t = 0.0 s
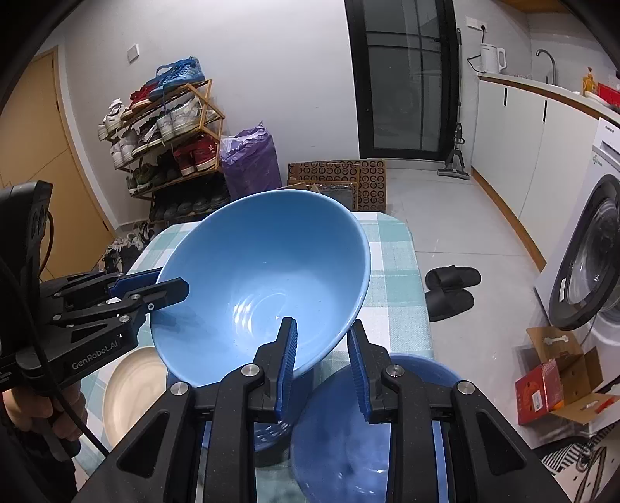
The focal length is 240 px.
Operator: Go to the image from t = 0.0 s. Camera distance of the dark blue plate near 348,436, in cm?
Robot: 20.6 cm
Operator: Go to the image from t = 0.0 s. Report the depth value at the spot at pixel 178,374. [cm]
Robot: 11.5 cm
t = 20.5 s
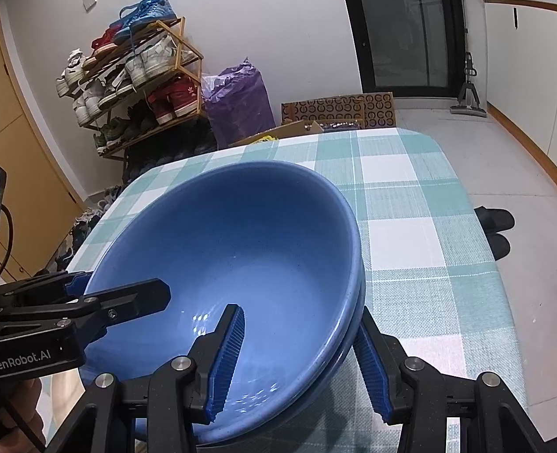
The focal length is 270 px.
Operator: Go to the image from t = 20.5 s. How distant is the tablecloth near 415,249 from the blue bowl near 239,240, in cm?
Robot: 17.7 cm
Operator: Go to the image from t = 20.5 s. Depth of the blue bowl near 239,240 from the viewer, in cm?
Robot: 19.5 cm
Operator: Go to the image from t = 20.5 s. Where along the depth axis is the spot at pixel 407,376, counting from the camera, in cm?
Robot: 6.5 cm
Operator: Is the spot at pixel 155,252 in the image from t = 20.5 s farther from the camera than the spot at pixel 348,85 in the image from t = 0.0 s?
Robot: no
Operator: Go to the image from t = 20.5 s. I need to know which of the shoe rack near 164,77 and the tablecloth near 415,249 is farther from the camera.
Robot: the shoe rack
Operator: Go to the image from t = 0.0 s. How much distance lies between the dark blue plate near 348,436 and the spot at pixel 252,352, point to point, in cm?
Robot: 14.2 cm
